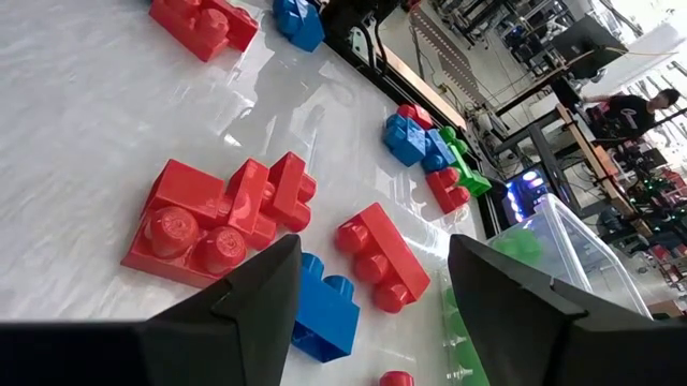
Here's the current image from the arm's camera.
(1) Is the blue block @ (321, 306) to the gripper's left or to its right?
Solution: Going by the photo, left.
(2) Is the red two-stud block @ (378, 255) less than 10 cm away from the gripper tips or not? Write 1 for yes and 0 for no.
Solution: 0
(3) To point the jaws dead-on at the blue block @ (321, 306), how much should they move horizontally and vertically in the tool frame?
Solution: The sideways and vertical offset from the gripper's axis to the blue block @ (321, 306) is 2.5 cm to the left and 10.1 cm down.
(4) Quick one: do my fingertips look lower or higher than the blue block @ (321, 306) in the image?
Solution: In the image, the fingertips appear higher than the blue block @ (321, 306).
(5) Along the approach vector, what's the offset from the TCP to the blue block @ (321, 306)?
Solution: The blue block @ (321, 306) is 10.3 cm ahead.
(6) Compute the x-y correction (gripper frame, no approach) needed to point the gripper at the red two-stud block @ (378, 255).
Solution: It's 2.2 cm to the right and 10.7 cm down.
